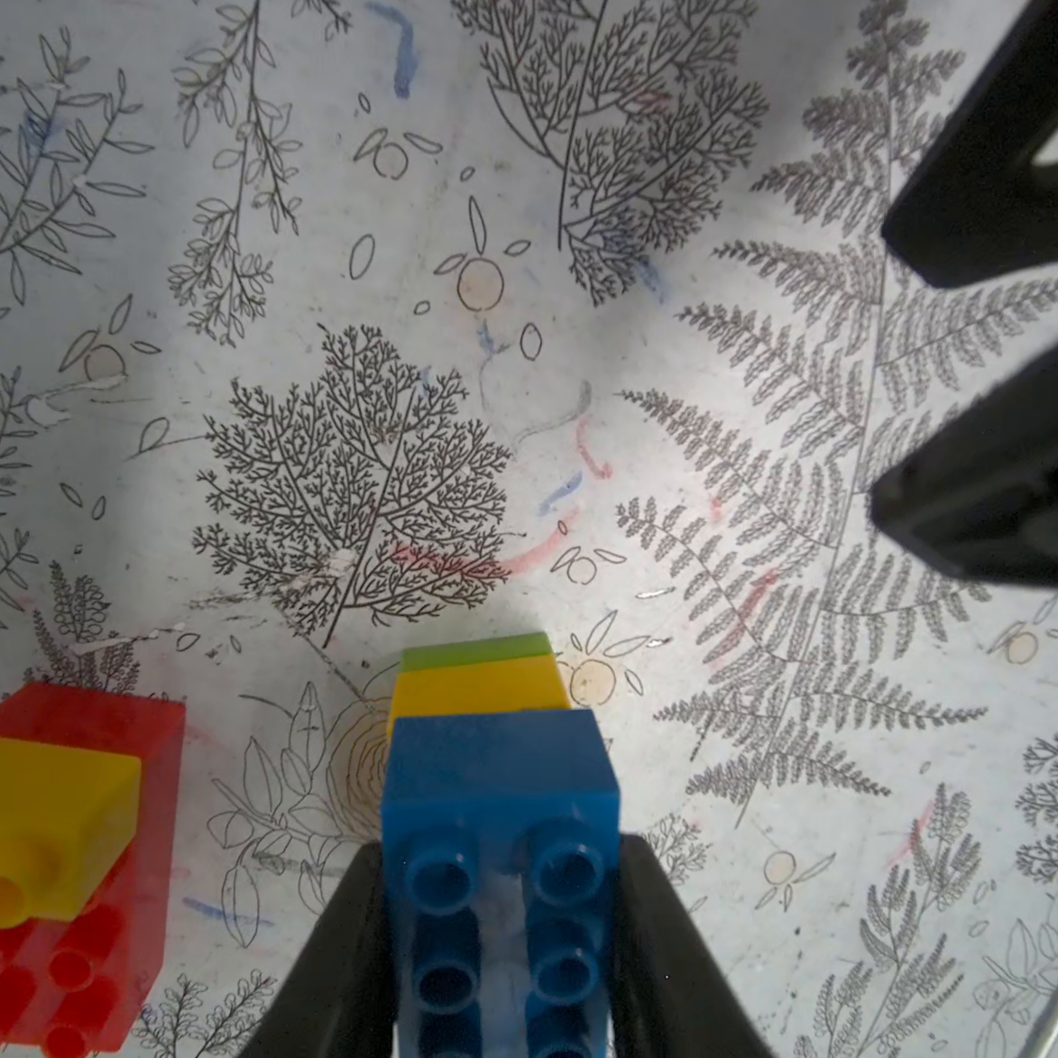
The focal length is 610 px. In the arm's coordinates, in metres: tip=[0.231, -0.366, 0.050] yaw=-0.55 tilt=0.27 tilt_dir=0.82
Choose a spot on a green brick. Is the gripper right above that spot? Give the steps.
Green brick: pixel (516, 646)
Going straight down, the gripper lands at: (495, 865)
Error right in the picture ≈ 0.007 m
Error up in the picture ≈ 0.019 m
Picture right, in the arm's axes = (cos(yaw), sin(yaw)) = (cos(-0.55), sin(-0.55)) = (0.853, -0.523)
Picture up, in the arm's axes = (-sin(yaw), cos(yaw)) = (0.523, 0.853)
Move = error right * picture right + error up * picture up = 0.007 * (0.853, -0.523) + 0.019 * (0.523, 0.853) = (0.016, 0.013) m
New position = tip + move = (0.231, -0.366) + (0.016, 0.013) = (0.247, -0.353) m
Length of the move = sqrt(0.016^2 + 0.013^2) = 0.021 m
Lined up (within 0.02 m)? 0.021 >= 0.02, so no
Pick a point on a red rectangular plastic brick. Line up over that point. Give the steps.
Red rectangular plastic brick: pixel (53, 984)
Going straight down, the gripper lands at: (495, 865)
Error right in the picture ≈ -0.085 m
Error up in the picture ≈ -0.037 m
Picture right, in the arm's axes = (cos(yaw), sin(yaw)) = (cos(-0.55), sin(-0.55)) = (0.853, -0.523)
Picture up, in the arm's axes = (-sin(yaw), cos(yaw)) = (0.523, 0.853)
Move = error right * picture right + error up * picture up = -0.085 * (0.853, -0.523) + (-0.037) * (0.523, 0.853) = (-0.092, 0.013) m
New position = tip + move = (0.231, -0.366) + (-0.092, 0.013) = (0.139, -0.353) m
Length of the move = sqrt((-0.092)^2 + 0.013^2) = 0.093 m
Lined up to begin with (within 0.02 m)? 0.093 >= 0.02, so no
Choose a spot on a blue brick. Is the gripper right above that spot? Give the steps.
Blue brick: pixel (504, 796)
Going straight down, the gripper lands at: (495, 865)
Error right in the picture ≈ 0.000 m
Error up in the picture ≈ 0.020 m
Picture right, in the arm's axes = (cos(yaw), sin(yaw)) = (cos(-0.55), sin(-0.55)) = (0.853, -0.523)
Picture up, in the arm's axes = (-sin(yaw), cos(yaw)) = (0.523, 0.853)
Move = error right * picture right + error up * picture up = 0.000 * (0.853, -0.523) + 0.020 * (0.523, 0.853) = (0.010, 0.017) m
New position = tip + move = (0.231, -0.366) + (0.010, 0.017) = (0.241, -0.349) m
Length of the move = sqrt(0.010^2 + 0.017^2) = 0.01972 m
Lined up (within 0.02 m)? 0.01972 < 0.02, so yes
